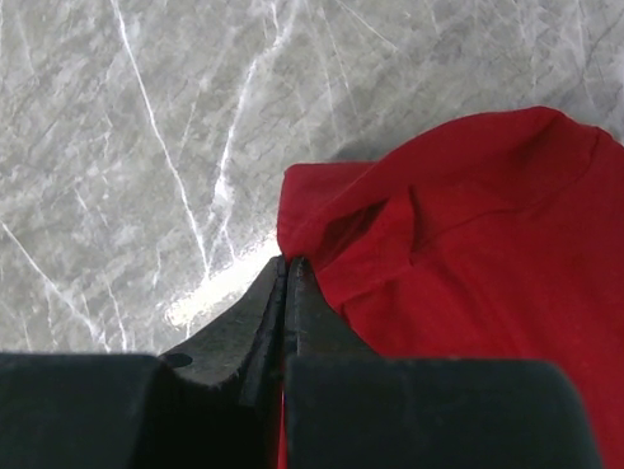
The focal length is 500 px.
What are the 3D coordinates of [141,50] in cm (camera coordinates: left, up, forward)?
(10.7, 11.6, 30.6)

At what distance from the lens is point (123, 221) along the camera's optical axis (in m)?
0.328

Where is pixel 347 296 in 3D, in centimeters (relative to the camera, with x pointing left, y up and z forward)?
(-1.9, -3.3, 27.0)

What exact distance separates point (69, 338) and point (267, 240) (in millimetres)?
170

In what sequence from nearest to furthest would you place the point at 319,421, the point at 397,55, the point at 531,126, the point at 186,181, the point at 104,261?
the point at 319,421, the point at 531,126, the point at 397,55, the point at 186,181, the point at 104,261

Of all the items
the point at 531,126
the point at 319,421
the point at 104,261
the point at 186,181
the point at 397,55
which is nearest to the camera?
the point at 319,421

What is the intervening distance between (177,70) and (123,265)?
13.2 centimetres

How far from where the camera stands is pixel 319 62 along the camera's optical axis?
27.6 centimetres

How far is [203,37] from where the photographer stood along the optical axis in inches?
11.54

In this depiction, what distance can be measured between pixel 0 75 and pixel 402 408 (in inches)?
15.74

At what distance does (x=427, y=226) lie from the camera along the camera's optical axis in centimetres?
25.8

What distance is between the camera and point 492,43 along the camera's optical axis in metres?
0.250

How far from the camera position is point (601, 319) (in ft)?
0.786

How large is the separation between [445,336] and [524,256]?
5.7cm

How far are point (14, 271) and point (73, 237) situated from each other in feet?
0.200

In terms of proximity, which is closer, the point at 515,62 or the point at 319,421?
the point at 319,421

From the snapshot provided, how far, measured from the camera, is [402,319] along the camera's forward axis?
0.270 meters

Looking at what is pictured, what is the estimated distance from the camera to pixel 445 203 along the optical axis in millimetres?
253

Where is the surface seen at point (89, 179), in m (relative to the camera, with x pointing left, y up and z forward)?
(0.149, 0.037, 0.331)

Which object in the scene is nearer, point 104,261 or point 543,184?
point 543,184

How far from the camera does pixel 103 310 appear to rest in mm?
343

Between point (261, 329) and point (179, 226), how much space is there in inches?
9.32

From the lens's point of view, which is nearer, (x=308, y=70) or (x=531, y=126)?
(x=531, y=126)
